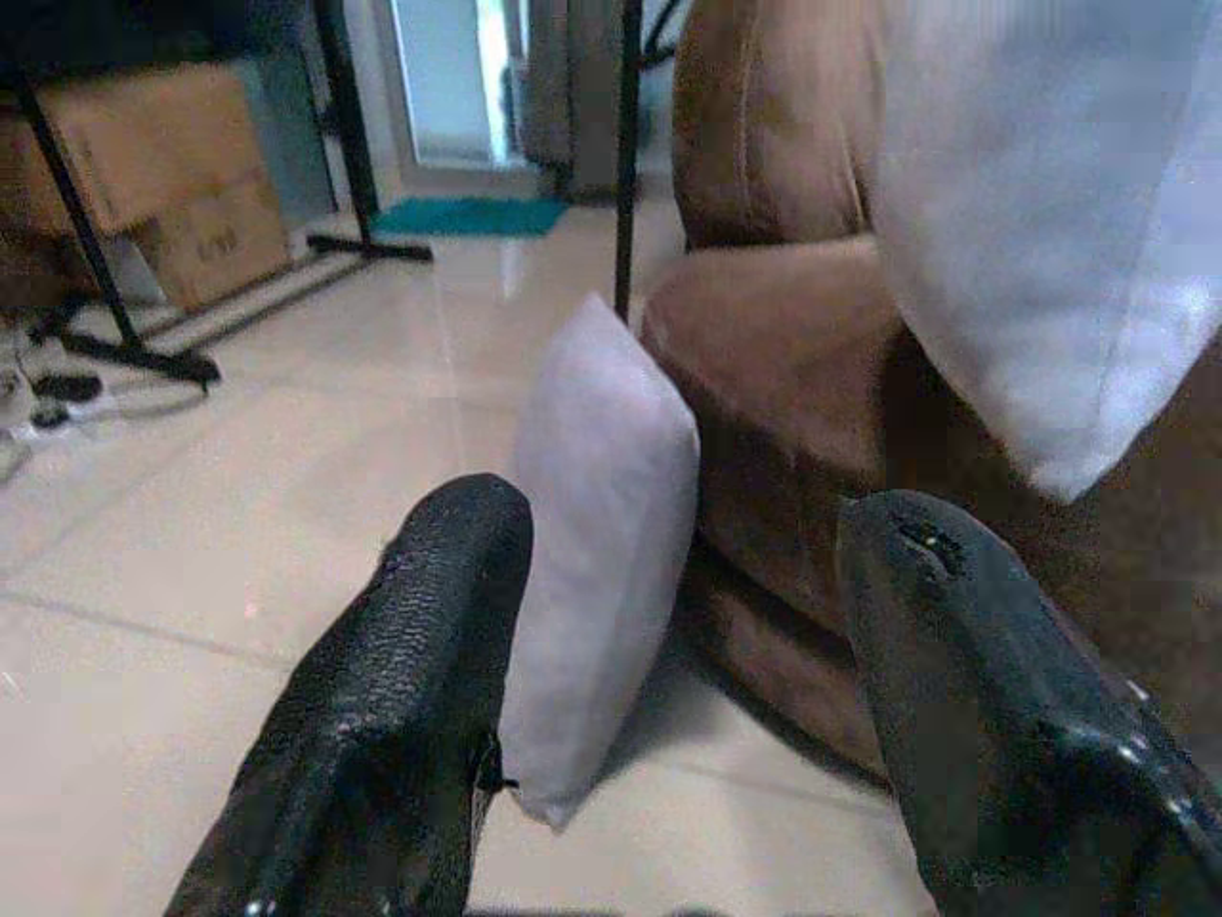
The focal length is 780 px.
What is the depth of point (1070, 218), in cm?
28.8
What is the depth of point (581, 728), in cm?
62.8
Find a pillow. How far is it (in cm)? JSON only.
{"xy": [608, 449], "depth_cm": 53.7}
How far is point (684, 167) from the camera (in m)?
0.76
